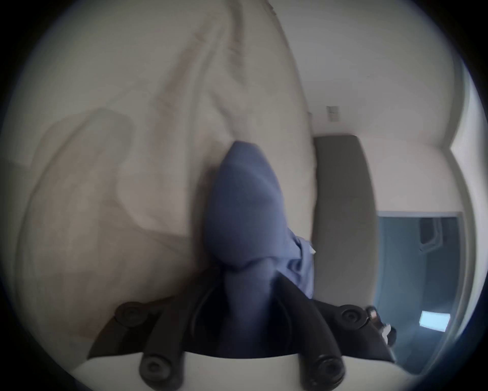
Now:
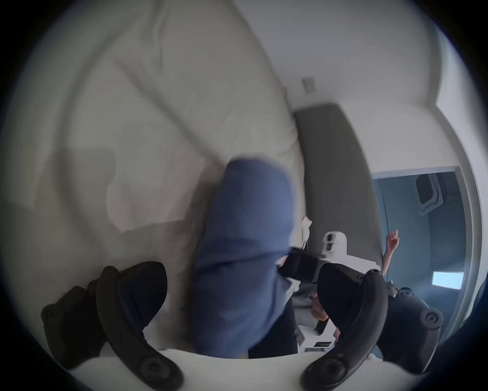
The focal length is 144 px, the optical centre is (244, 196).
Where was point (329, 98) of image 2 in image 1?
[349, 129]
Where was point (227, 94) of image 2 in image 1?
[267, 133]
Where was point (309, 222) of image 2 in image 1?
[313, 251]
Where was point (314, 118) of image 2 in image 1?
[332, 148]
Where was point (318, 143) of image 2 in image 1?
[333, 173]
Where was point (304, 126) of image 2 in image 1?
[321, 155]
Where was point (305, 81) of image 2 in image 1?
[330, 109]
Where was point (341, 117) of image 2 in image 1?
[358, 151]
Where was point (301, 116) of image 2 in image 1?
[321, 143]
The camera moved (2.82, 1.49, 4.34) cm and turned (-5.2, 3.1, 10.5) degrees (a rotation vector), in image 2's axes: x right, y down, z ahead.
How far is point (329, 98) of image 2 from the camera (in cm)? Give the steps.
Same point in image 1: (349, 129)
Lens distortion: too large to triangulate
Depth by eye ≈ 104.8 cm
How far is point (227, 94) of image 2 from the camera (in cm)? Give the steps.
Same point in image 1: (267, 133)
Lens distortion: too large to triangulate
Depth by eye ≈ 16.3 cm
